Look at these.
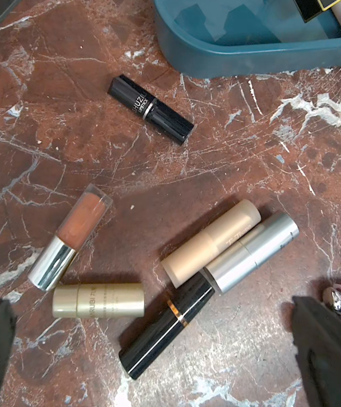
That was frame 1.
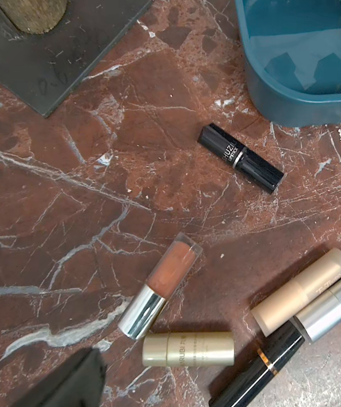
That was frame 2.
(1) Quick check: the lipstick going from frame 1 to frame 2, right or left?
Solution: right
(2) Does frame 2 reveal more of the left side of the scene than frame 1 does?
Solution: yes
